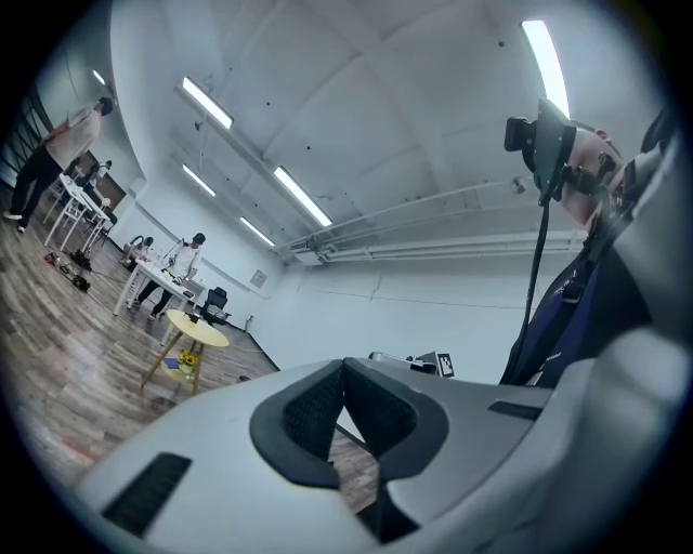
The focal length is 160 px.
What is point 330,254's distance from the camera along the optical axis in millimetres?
4204

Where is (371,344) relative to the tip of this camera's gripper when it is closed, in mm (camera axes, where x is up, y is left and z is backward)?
(-1229, -402, -2728)

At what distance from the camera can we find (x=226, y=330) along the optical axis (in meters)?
4.681

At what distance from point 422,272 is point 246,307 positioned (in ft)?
21.653

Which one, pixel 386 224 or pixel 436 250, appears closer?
pixel 436 250

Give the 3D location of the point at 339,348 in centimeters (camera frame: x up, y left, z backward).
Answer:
(-153.1, 20.8, -318.2)

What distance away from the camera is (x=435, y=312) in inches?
97.94

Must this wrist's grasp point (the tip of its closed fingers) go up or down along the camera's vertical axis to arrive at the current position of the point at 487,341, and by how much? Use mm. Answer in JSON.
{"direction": "down", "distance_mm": 872}

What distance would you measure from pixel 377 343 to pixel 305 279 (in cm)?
359.2

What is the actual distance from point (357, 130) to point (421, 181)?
149.1 cm

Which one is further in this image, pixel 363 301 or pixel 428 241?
pixel 363 301

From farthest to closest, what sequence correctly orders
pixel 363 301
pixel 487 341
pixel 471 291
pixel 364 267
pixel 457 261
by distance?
pixel 364 267
pixel 363 301
pixel 457 261
pixel 471 291
pixel 487 341

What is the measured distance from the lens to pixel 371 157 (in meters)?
2.646

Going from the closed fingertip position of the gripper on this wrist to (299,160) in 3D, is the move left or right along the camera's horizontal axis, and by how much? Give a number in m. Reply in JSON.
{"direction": "left", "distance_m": 1.128}

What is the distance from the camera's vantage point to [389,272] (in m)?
3.563

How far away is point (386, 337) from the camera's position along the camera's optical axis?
9.074 feet

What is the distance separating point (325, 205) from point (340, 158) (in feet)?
4.572

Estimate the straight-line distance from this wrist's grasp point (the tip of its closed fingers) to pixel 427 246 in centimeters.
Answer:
278.3

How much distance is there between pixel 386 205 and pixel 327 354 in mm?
3531

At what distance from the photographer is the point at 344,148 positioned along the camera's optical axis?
2.643 m

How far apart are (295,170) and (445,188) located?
3320 mm

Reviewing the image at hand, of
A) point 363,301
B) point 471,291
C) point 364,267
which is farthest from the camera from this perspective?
point 364,267

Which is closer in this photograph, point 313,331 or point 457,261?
point 457,261

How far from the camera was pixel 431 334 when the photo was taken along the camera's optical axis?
2330 mm

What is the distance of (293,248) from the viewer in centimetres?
501.6

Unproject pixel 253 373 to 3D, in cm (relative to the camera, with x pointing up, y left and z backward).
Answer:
(-207.7, 200.0, -282.1)

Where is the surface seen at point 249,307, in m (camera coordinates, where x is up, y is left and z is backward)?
(-1.380, 4.171, -6.122)
